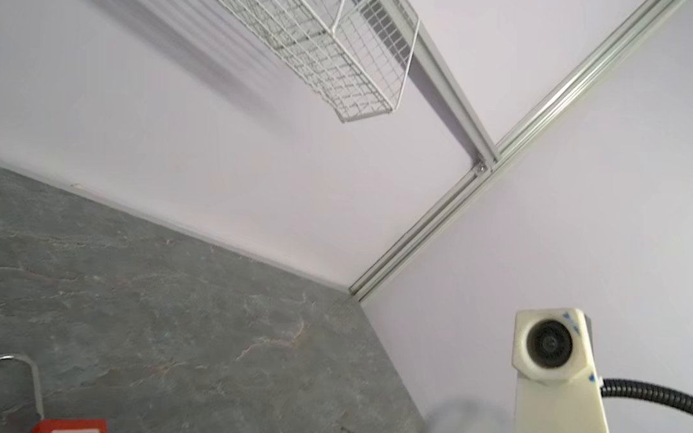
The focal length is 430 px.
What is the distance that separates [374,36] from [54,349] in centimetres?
44.8

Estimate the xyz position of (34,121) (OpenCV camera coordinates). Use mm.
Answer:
(-291, -81, 509)

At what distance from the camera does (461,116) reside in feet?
2.363

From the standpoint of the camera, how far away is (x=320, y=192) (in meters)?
0.741

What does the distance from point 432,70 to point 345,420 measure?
47.0 centimetres

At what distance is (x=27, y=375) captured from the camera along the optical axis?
0.350m

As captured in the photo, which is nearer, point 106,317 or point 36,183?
point 106,317

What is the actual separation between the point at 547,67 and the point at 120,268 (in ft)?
2.367

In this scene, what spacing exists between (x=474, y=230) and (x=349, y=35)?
0.443 meters

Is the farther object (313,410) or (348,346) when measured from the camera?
(348,346)

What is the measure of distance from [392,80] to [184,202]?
32.3 cm

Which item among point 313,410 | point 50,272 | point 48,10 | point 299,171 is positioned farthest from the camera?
point 299,171

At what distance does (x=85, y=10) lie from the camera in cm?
47.4

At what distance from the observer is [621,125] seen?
747 millimetres

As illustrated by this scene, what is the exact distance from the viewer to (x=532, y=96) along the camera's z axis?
0.801 meters

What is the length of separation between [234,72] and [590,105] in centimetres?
64.3

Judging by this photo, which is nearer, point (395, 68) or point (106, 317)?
point (106, 317)

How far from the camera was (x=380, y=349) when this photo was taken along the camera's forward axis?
2.664 ft

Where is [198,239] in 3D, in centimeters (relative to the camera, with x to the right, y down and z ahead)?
(-18.8, 3.3, 63.3)

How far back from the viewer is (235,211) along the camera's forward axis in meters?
0.689

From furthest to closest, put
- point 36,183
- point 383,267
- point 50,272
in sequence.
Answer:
point 383,267 → point 36,183 → point 50,272

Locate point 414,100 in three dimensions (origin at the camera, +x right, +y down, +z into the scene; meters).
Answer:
(0.114, -0.171, 0.703)

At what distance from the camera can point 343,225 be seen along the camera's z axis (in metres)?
0.815
